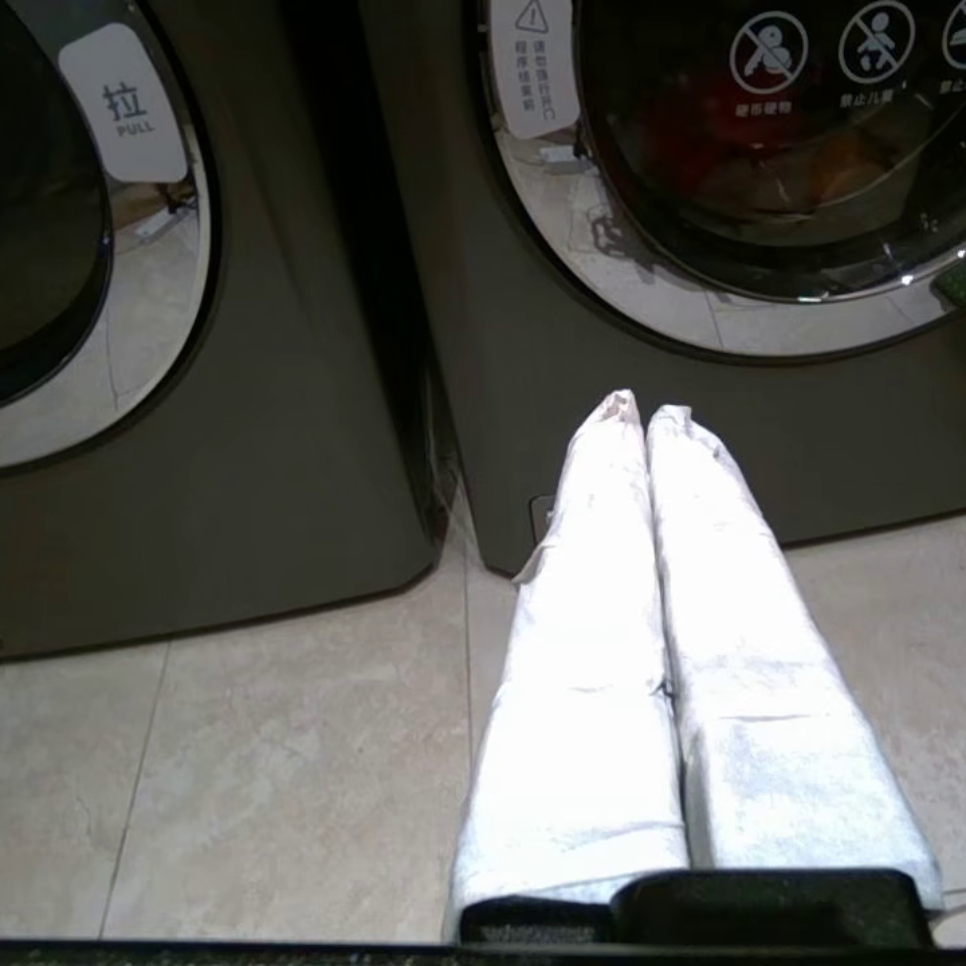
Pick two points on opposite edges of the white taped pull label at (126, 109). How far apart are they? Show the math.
Actual span: about 5.4 cm
Opposite edges: (90, 126), (164, 93)
Span in pixels = sqrt((164 - 90)^2 + (126 - 93)^2) = 81 px
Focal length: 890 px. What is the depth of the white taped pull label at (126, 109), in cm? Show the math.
Distance = focal length * actual span / span in pixels = 890 * 5.4 / 81 = 59.3 cm
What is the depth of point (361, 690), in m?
0.963
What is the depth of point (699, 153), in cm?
66.3
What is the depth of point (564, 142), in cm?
63.2
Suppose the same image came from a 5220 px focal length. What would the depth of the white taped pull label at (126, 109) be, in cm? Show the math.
Distance = focal length * actual span / span in pixels = 5220 * 5.4 / 81 = 348.0 cm
